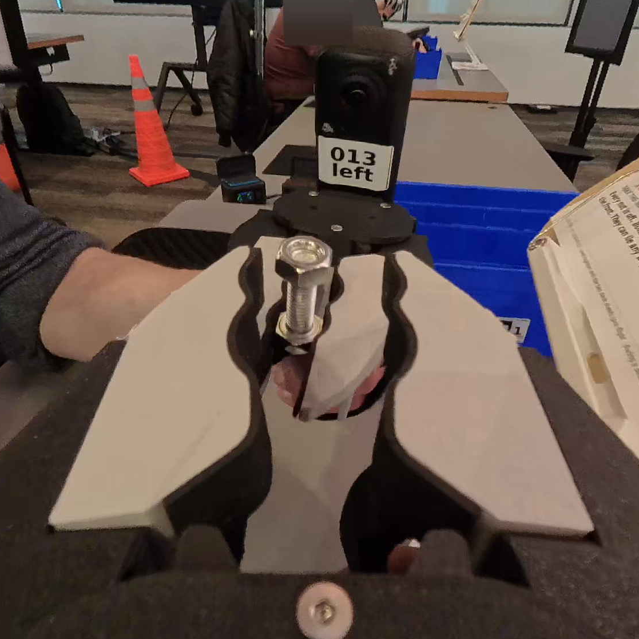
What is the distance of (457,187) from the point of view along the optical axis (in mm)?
564

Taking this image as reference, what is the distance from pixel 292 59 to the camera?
77.16 inches

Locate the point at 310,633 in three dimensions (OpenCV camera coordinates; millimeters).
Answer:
(-1, 33, 51)

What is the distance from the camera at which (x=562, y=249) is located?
276 millimetres

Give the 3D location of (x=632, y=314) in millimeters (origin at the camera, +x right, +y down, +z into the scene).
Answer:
(139, -3, 203)

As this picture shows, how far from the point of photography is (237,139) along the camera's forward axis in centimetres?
234.7

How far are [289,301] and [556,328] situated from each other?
130 mm

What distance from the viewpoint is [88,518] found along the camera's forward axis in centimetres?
6.3

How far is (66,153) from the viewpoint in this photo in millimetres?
3310

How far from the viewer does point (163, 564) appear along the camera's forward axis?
67 millimetres

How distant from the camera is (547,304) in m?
0.23

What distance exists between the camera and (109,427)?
0.07 m

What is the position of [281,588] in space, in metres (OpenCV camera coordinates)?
(-0.004, 0.029, 0.053)
